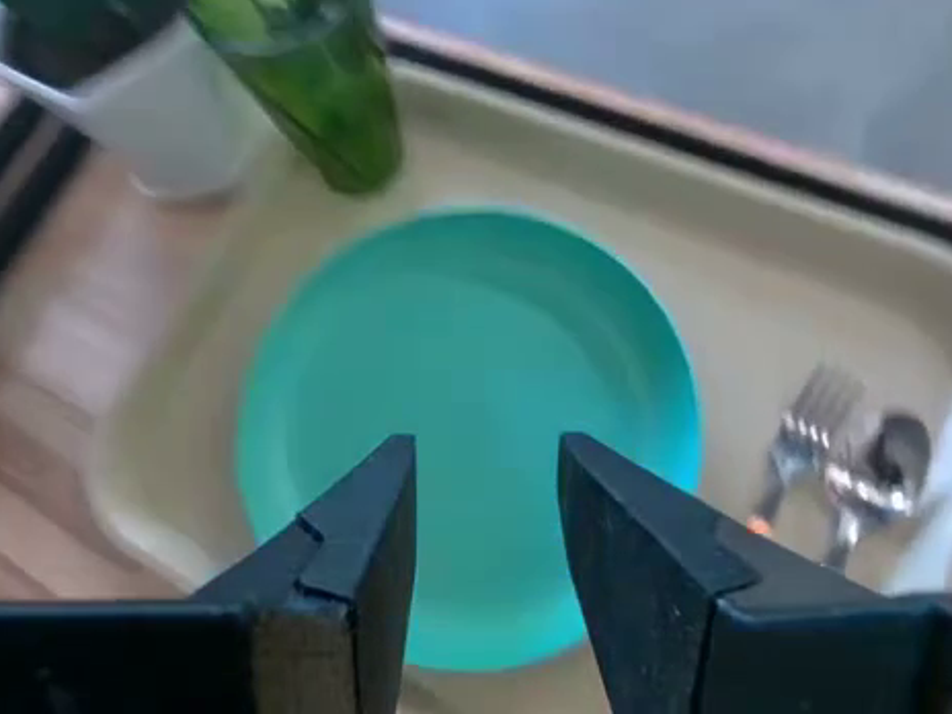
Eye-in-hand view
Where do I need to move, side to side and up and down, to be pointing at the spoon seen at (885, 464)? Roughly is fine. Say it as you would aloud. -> Twenty-two centimetres to the right, eleven centimetres down.
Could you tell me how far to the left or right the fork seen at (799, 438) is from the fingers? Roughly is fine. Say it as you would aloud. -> Nineteen centimetres to the right.
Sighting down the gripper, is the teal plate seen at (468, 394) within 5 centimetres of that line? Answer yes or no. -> No.
